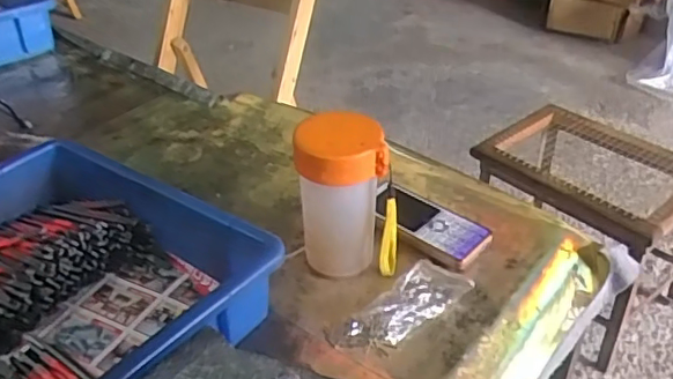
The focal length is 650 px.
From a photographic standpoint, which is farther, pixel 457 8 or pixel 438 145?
pixel 457 8

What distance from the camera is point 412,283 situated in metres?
0.550

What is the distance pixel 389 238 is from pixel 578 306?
17.7 cm

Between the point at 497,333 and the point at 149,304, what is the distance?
28.0cm

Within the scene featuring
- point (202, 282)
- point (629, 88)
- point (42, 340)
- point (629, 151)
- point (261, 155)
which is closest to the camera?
point (42, 340)

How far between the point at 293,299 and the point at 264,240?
7.5 cm

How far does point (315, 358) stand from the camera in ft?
1.606

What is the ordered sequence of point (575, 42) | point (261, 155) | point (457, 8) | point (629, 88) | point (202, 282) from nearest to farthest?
point (202, 282) < point (261, 155) < point (629, 88) < point (575, 42) < point (457, 8)

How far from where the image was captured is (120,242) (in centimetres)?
56.3

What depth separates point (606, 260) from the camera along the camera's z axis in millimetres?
588

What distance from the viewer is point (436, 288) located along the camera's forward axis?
54.5 cm

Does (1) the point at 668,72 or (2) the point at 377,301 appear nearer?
(2) the point at 377,301

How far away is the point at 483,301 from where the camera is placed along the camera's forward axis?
0.535 m

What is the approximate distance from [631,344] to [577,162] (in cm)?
65.0

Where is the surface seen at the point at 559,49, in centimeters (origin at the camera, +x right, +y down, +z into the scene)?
(76.5, -48.3, 223.4)

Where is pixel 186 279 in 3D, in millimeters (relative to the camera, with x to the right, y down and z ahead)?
(-128, 77, 556)

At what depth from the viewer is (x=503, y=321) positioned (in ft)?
1.691

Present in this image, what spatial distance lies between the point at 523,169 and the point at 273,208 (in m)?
0.602

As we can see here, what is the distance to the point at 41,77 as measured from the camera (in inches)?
35.38

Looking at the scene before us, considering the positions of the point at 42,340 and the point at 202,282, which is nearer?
the point at 42,340

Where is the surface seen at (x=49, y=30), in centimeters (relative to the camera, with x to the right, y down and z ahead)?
(-40.8, -22.6, 92.3)

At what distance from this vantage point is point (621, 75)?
2.036 m

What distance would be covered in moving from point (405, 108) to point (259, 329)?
148.0cm
